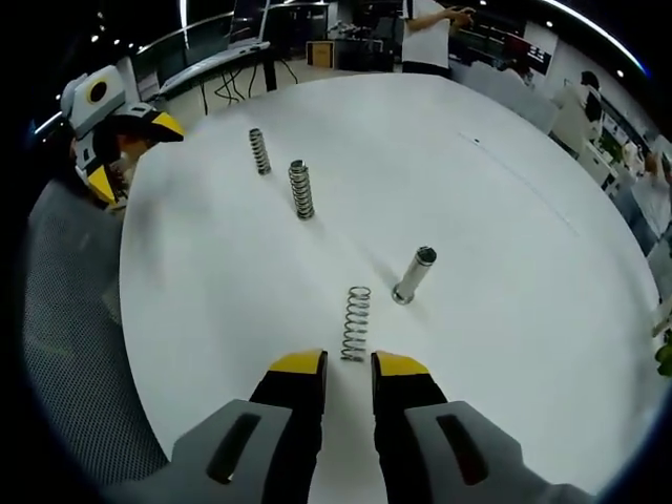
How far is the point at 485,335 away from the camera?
0.466 ft

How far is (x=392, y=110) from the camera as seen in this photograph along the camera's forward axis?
36.3cm

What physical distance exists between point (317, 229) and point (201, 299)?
0.395 feet

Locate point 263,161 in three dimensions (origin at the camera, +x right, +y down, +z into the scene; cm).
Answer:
(-9.2, -11.0, 22.7)

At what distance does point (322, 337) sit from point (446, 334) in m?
0.09

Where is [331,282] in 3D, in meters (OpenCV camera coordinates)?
(-0.009, 0.020, 0.168)

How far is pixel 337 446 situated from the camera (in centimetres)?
10.4

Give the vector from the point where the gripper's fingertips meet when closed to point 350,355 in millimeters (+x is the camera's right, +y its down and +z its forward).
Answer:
(0, 4, 13)

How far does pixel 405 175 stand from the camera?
0.24m

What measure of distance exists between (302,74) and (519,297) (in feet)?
15.57

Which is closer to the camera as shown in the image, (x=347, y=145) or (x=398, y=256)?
(x=398, y=256)

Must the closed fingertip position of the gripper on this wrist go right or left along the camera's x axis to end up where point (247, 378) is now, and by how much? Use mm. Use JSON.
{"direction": "left", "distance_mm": 70}

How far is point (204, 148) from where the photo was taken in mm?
295

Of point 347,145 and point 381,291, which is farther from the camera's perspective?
point 347,145

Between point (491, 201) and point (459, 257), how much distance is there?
11.6 centimetres

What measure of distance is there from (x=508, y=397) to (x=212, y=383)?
0.742 ft

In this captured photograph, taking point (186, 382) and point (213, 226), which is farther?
point (213, 226)

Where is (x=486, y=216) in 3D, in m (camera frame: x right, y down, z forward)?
(0.161, -0.045, 0.211)

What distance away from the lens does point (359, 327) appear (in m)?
0.15

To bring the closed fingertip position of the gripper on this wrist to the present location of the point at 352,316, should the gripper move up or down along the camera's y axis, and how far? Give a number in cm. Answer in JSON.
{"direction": "up", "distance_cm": 1.9}

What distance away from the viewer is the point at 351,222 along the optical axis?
7.89 inches

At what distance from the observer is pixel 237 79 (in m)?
2.81

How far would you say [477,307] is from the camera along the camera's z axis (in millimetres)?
155

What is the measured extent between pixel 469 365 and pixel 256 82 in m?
4.19

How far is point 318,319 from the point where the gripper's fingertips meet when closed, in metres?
0.04

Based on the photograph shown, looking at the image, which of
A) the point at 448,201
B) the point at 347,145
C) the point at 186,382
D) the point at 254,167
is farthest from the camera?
the point at 347,145

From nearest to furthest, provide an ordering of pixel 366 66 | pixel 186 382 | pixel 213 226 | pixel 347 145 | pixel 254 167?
pixel 186 382 → pixel 213 226 → pixel 254 167 → pixel 347 145 → pixel 366 66
